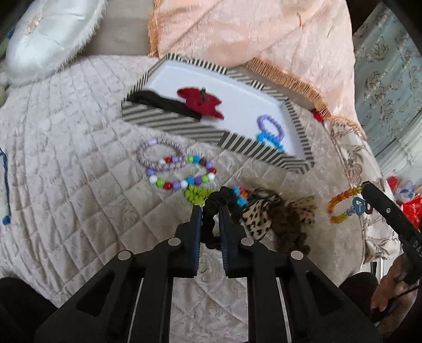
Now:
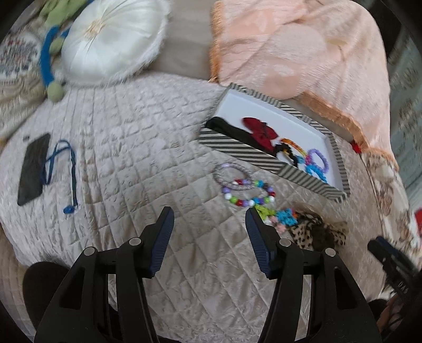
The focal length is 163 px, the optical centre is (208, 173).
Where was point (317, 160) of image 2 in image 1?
[269, 126]
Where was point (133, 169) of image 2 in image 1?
[55, 163]
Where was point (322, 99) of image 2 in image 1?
[277, 65]
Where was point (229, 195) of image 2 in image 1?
[155, 178]
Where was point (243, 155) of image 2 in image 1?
[175, 128]
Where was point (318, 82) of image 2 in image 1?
[272, 47]
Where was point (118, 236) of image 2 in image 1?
[46, 241]
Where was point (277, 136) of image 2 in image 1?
[219, 103]
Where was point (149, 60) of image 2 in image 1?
[83, 42]
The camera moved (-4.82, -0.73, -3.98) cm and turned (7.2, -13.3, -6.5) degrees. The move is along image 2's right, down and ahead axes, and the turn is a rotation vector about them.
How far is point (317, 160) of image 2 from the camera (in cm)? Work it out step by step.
In image 1: (269, 126)
Lens distortion: too large to triangulate
Estimated depth ≈ 32.5 cm
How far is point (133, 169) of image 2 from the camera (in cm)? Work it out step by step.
In image 1: (55, 163)
Lens distortion: too large to triangulate
Estimated depth ≈ 22.1 cm
